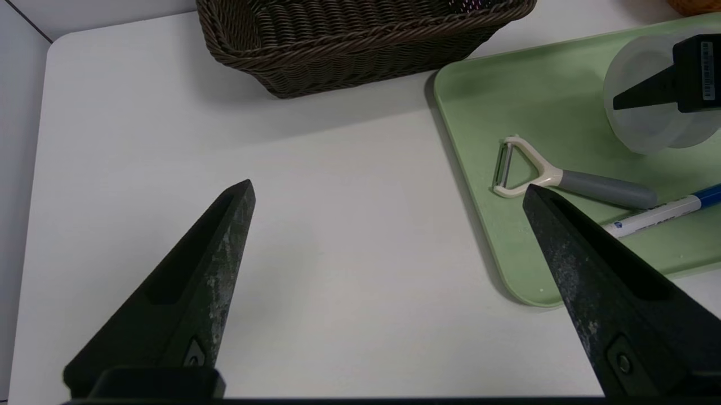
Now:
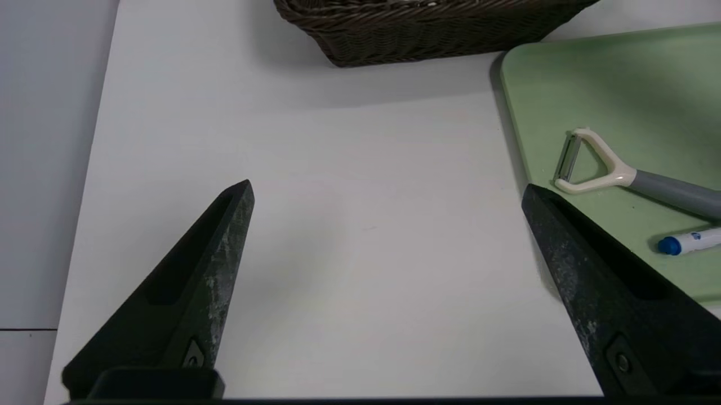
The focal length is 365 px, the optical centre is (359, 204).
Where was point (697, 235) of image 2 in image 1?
[619, 224]
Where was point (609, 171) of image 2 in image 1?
[540, 173]
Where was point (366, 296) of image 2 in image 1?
[329, 320]
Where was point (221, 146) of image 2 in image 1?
[170, 188]
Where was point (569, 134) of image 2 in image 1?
[501, 142]
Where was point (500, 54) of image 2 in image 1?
[433, 72]
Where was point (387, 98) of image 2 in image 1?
[330, 125]
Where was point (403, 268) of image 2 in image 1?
[361, 288]
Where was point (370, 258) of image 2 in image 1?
[329, 282]
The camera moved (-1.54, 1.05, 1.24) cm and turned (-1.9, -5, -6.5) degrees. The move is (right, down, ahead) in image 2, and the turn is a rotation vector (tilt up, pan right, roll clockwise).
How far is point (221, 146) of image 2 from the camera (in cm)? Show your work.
Same point in image 1: (170, 188)
Lens distortion: small
Corrected for the turn = (170, 188) rotated by (1.9, 5, 6.5) degrees = (212, 158)
Parallax in y = 158 - 146 = 12 px
Pixels from centre = 158 - 204 = -46 px
Depth = (focal length · move down - pixels from centre · move ahead) / parallax = (365 · 1.05 - (-46) · 1.24) / 12 = (383.25 - (-57.04)) / 12 = 440.29 / 12 = 36.7 cm
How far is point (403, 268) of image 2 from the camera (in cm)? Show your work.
Same point in image 1: (361, 288)
Lens distortion: small
Corrected for the turn = (361, 288) rotated by (1.9, 5, 6.5) degrees = (384, 277)
Parallax in x = 384 - 403 = -19 px
Pixels from centre = 384 - 359 = 25 px
Depth = (focal length · move right - pixels from centre · move ahead) / parallax = (365 · (-1.54) - 25 · 1.24) / (-19) = (-562.1 - 31) / (-19) = -593.1 / (-19) = 31.2 cm
